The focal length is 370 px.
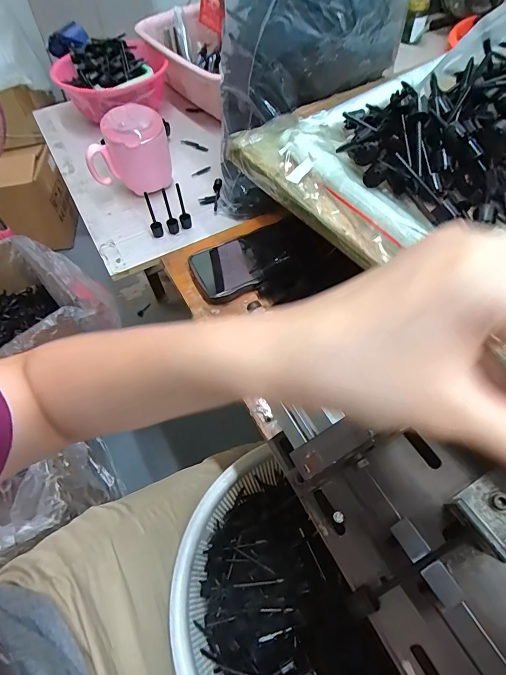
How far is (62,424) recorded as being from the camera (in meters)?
0.229

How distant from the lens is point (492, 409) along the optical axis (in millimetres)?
123

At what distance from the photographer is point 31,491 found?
0.598 m

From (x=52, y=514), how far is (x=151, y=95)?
68.2cm

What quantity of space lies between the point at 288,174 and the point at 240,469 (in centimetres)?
36.4

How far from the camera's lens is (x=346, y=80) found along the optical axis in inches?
15.37

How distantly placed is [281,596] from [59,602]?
22.5 centimetres

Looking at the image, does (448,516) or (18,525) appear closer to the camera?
(448,516)

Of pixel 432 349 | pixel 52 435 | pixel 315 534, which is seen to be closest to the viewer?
pixel 432 349

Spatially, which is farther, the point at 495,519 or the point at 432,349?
the point at 495,519

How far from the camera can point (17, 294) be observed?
3.254 ft

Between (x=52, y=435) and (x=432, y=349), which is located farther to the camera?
(x=52, y=435)

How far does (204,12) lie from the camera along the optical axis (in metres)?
0.690

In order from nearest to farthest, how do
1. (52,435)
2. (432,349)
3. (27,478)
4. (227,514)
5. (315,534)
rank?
(432,349) → (52,435) → (315,534) → (227,514) → (27,478)

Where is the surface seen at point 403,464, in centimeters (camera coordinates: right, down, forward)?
(11.2, 9.5, 27.7)

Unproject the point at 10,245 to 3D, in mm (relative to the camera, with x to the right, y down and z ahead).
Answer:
(-583, -221, 898)

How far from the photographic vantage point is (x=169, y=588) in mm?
423

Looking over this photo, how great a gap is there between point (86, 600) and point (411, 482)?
13.19 inches

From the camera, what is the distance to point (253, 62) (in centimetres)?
37.2

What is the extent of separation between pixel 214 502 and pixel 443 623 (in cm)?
29.4

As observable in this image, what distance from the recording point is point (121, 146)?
1.511 ft

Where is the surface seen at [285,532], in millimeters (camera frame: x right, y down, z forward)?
(42, 248, 474)

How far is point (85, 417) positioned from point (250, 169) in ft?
0.843
